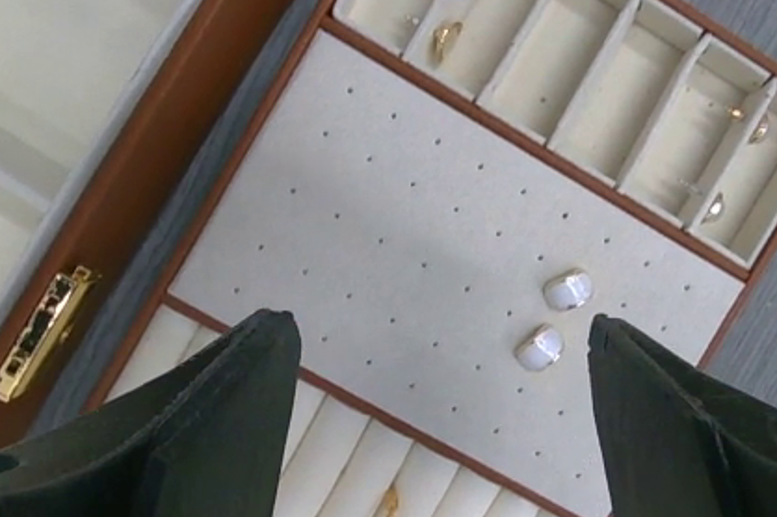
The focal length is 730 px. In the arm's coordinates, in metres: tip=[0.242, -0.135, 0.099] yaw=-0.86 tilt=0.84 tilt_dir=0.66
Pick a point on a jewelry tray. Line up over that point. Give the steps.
Jewelry tray: pixel (402, 198)
Spot straight below the gripper: (431, 293)
Offset right in the picture ≈ -0.009 m
Offset up in the picture ≈ 0.028 m
Picture right, in the arm's axes = (cos(yaw), sin(yaw)) = (cos(-0.86), sin(-0.86)) = (0.652, -0.758)
Picture up, in the arm's axes = (-sin(yaw), cos(yaw)) = (0.758, 0.652)
Move = offset right * picture right + offset up * picture up = -0.009 * (0.652, -0.758) + 0.028 * (0.758, 0.652) = (0.015, 0.025) m
Goal = tip + move = (0.242, -0.135) + (0.015, 0.025) = (0.257, -0.110) m
Distance to move = sqrt(0.015^2 + 0.025^2) = 0.029 m
Lined up to begin with (within 0.02 m)? 0.029 >= 0.02, so no
